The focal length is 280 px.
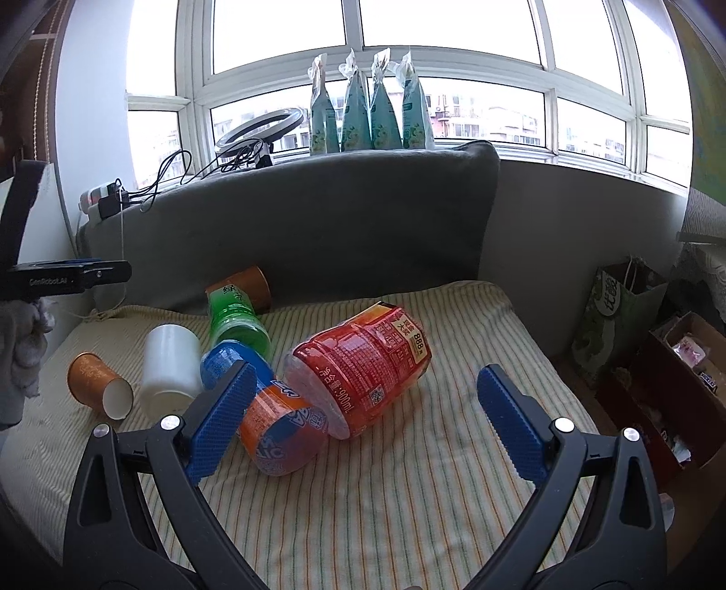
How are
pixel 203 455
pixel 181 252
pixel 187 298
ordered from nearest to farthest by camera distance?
pixel 203 455 → pixel 181 252 → pixel 187 298

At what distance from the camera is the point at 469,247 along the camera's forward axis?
1.318 feet

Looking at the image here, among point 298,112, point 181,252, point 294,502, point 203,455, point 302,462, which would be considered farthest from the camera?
point 298,112

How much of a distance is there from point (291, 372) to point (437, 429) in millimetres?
124

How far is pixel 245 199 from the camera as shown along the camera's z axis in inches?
14.03

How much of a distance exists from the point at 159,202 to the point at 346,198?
1.002ft

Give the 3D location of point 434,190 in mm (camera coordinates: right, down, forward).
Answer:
(95, -132, 356)

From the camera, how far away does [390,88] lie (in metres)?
0.455

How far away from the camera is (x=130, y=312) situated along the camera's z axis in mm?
399

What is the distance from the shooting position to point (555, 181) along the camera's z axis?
0.348 metres

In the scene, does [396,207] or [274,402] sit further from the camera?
[396,207]

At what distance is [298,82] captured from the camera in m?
0.875

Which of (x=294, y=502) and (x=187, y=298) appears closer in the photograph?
(x=294, y=502)

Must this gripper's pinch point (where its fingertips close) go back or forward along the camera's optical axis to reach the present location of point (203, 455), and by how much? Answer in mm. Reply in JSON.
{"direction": "back", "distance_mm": 68}

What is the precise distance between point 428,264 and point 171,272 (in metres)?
0.423

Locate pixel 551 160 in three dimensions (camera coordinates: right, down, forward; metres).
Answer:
(0.871, -0.591, 0.980)

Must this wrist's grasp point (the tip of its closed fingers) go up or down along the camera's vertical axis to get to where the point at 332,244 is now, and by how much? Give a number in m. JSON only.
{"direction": "up", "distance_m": 0.097}

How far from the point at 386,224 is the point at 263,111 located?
987mm

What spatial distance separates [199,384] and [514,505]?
0.271 metres

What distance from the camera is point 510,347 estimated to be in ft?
0.861

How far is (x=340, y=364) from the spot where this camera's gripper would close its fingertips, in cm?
5.2

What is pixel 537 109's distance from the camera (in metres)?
0.920

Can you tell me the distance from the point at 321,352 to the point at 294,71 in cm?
112.8

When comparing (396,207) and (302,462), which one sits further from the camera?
(396,207)

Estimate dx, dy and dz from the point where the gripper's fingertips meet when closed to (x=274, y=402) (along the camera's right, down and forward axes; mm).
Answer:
(-60, 39, 38)

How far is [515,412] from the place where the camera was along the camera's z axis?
0.238ft

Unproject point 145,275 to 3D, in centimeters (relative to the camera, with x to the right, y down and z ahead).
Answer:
(-39.4, -2.3, 39.2)
